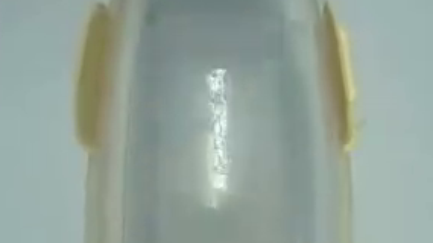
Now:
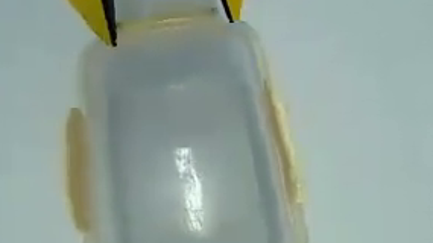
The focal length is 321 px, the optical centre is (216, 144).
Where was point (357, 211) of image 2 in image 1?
[382, 213]
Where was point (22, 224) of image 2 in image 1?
[38, 181]
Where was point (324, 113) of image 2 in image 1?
[364, 108]
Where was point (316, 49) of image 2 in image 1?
[364, 41]
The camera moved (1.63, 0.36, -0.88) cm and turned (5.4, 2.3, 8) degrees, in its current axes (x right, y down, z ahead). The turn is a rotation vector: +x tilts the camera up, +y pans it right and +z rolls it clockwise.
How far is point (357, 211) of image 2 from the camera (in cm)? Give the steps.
Match in image 1: (382, 213)
Lens distortion: too large to triangulate
Depth by eye ~ 22.2 cm
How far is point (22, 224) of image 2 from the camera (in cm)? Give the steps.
Match in image 1: (38, 181)
Lens distortion: too large to triangulate
Depth by eye ~ 21.1 cm
